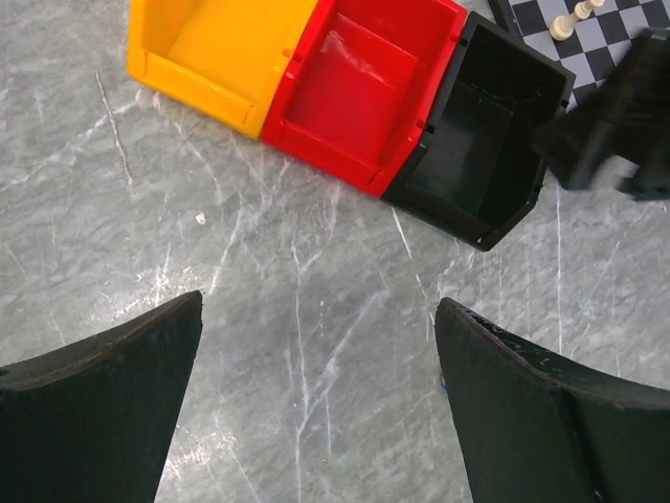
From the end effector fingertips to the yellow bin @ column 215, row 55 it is 330 millimetres.
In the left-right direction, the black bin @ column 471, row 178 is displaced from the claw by 149 millimetres to the right.
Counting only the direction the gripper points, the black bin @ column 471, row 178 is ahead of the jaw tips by 259 millimetres.
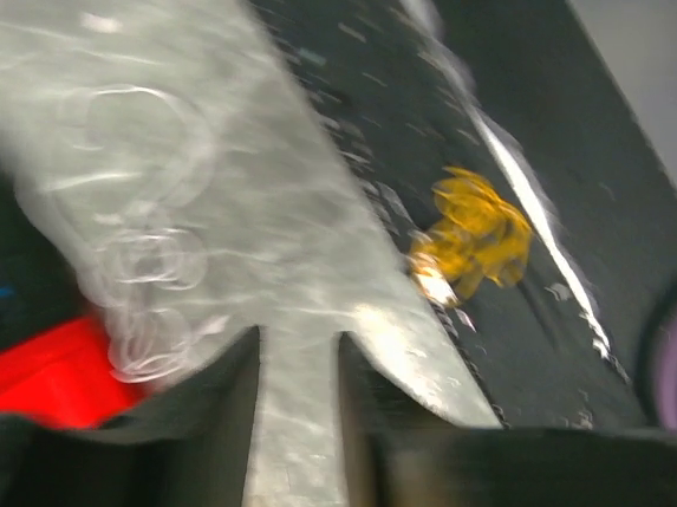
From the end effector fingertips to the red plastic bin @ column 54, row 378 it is 171 millimetres.
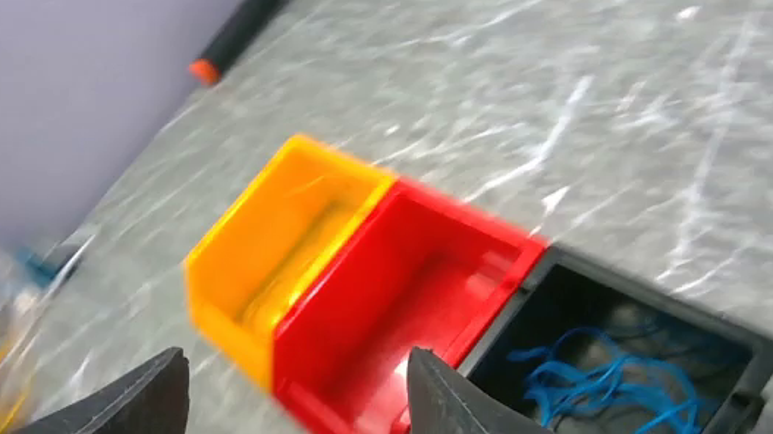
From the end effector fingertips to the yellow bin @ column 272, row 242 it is 364 millimetres.
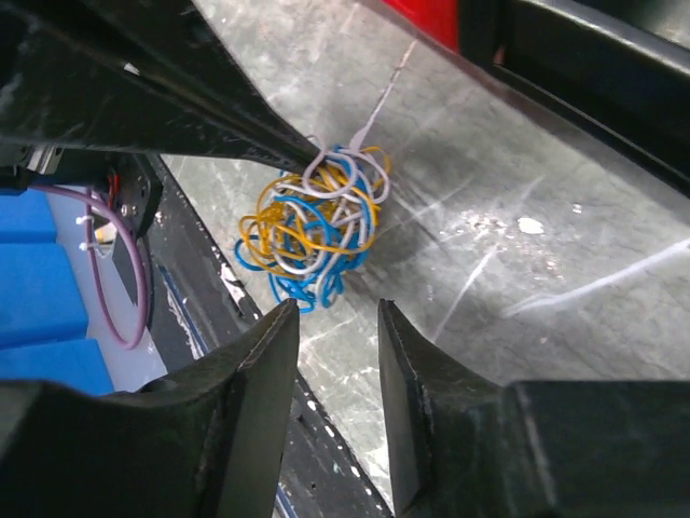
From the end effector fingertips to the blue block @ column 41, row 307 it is 435 millimetres.
